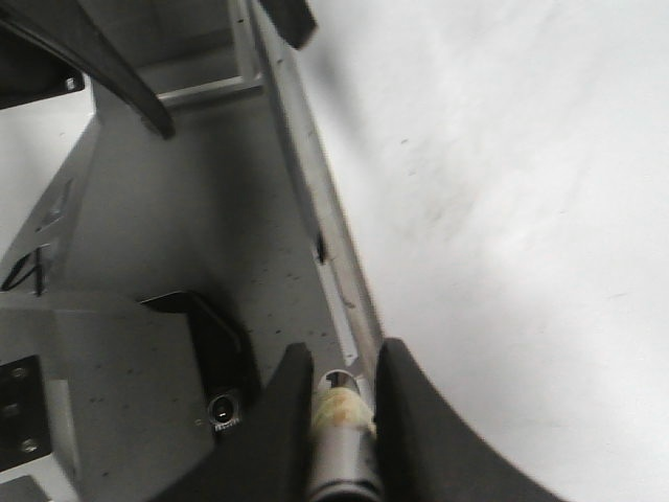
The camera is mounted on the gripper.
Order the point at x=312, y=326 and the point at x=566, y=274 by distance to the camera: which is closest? The point at x=566, y=274
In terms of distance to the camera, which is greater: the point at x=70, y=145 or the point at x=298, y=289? The point at x=298, y=289
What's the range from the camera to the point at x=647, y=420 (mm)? About 213 mm
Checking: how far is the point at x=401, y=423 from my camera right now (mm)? About 78 mm
